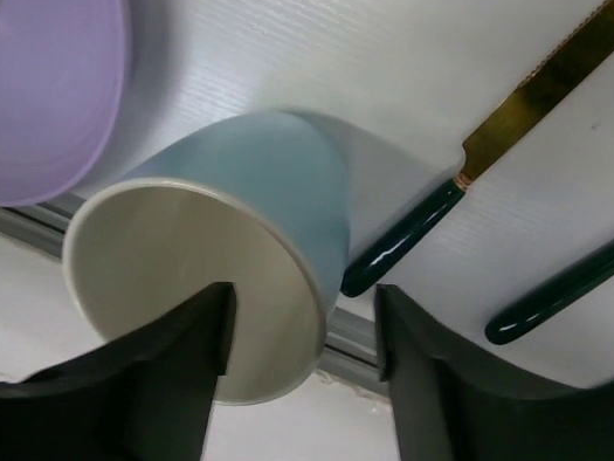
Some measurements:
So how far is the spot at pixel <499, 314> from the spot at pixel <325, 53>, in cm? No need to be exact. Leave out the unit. 15
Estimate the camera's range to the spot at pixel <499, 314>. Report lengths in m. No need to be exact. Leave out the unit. 0.23
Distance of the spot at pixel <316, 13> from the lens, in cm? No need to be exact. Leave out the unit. 18
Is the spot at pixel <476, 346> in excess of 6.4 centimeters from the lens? yes
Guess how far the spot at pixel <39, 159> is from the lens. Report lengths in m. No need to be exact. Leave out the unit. 0.24
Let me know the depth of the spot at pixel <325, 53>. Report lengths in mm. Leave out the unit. 188
